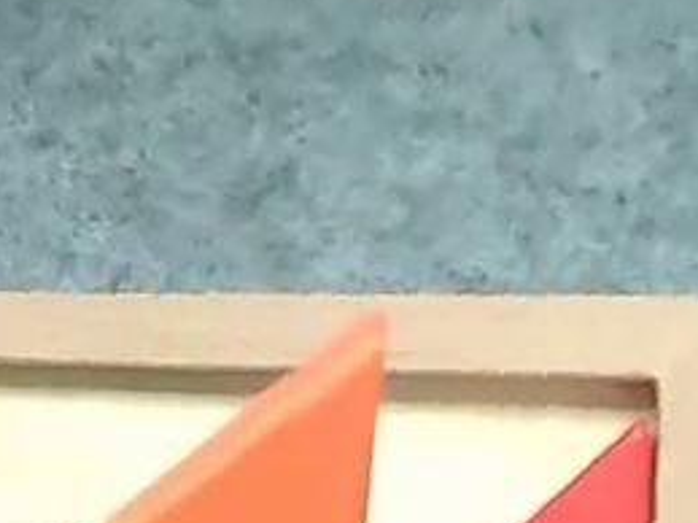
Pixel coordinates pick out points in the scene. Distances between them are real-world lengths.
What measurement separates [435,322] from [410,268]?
1.4cm

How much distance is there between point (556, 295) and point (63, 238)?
7.4 cm

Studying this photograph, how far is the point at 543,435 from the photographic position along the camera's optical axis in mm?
155

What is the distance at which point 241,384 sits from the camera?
16.6cm

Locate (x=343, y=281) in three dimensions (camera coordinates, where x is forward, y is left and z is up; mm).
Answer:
(168, 1, -3)

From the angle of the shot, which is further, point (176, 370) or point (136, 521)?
point (176, 370)

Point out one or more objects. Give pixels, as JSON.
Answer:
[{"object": "tray", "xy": [300, 335]}]

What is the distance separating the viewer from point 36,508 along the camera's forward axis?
17.0 cm

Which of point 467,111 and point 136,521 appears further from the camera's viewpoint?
point 467,111

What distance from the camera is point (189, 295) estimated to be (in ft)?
0.54

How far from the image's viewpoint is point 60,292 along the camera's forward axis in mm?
168

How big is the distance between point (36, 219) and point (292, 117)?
42mm

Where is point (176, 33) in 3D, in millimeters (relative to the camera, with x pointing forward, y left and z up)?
(182, 26, 34)

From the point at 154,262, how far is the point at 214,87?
0.089ft

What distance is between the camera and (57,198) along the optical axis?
18.1 centimetres

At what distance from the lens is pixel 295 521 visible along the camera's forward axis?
0.358ft

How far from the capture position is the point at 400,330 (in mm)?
155

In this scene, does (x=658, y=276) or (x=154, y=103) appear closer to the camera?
(x=658, y=276)
